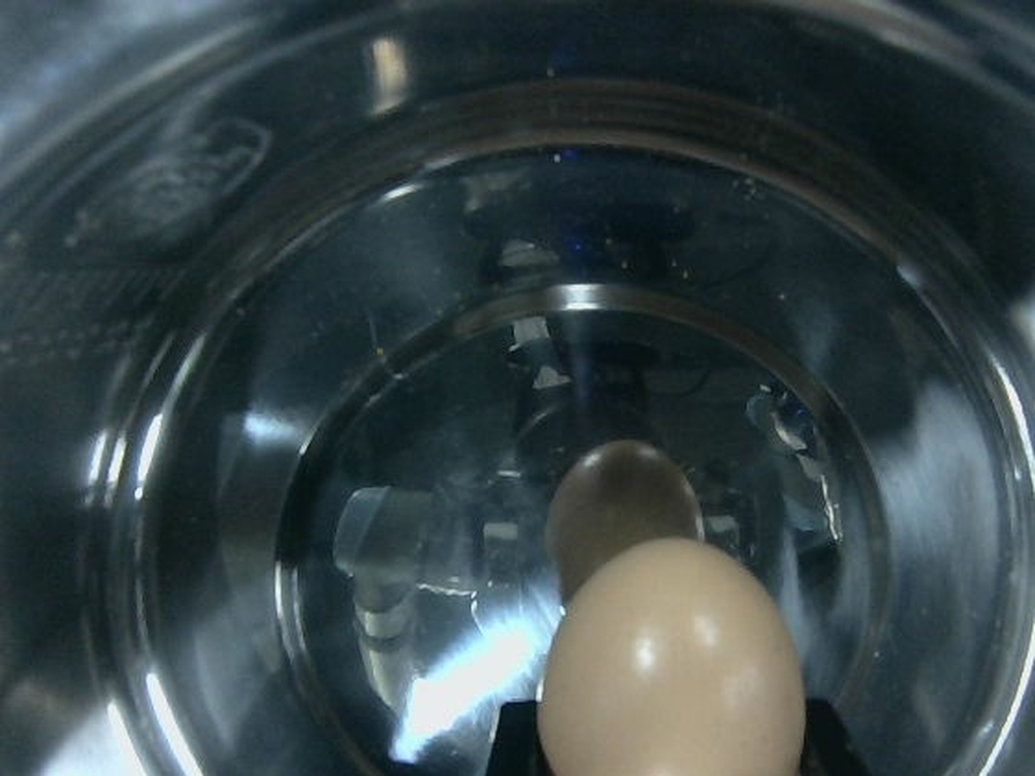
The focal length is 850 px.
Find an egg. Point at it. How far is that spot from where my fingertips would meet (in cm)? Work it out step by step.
Where the fingertips would meet: at (662, 753), depth ≈ 16.0 cm
Egg: at (671, 710), depth ≈ 12.7 cm
Forward = object depth - fingertip depth = 12.7 - 16.0 = -3.3 cm
Right of the fingertips ≈ -0.1 cm
Down from the fingertips ≈ -1.8 cm
Total distance = sqrt(forward^2 + right^2 + down^2) = sqrt((-3.3)^2 + (-0.1)^2 + (-1.8)^2) = 3.8 cm
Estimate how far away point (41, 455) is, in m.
0.133
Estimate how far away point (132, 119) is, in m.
0.100
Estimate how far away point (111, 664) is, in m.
0.157
